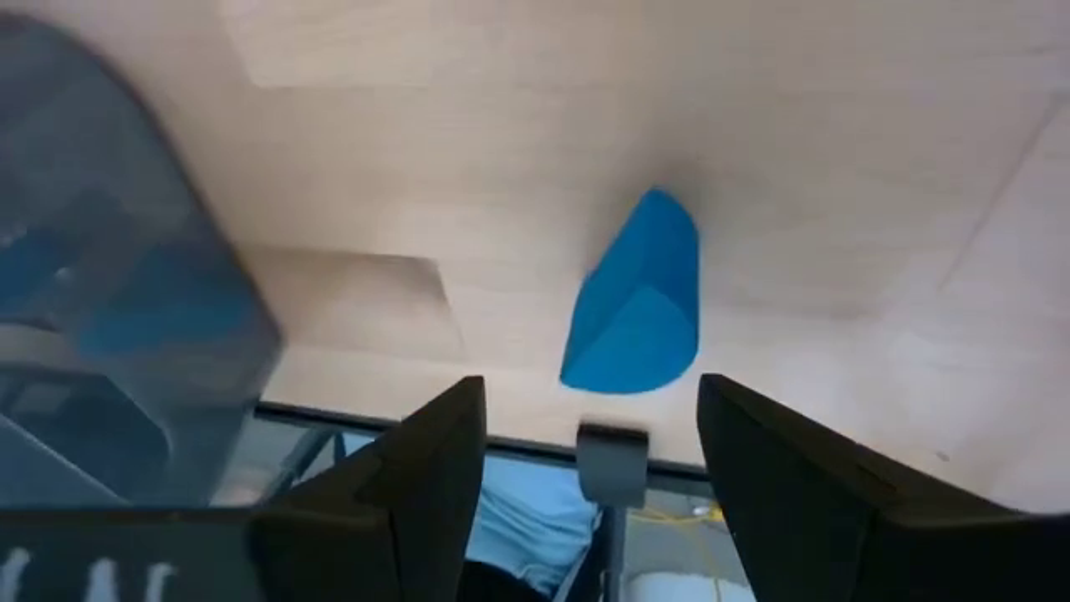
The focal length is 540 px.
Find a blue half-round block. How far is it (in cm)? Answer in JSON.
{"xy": [632, 335], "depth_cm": 10.5}
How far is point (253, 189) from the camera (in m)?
0.138
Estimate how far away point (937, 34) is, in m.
0.081
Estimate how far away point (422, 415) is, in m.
0.084
